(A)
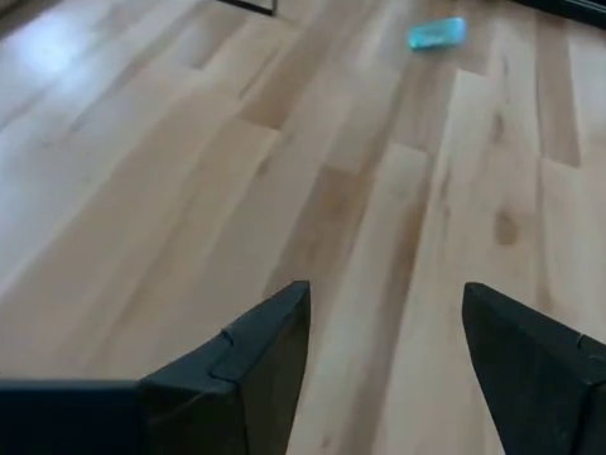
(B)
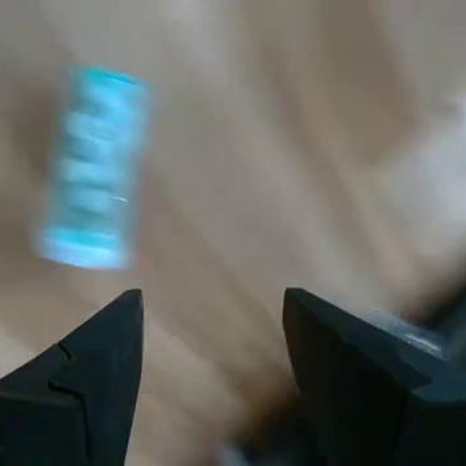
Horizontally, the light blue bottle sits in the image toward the left.
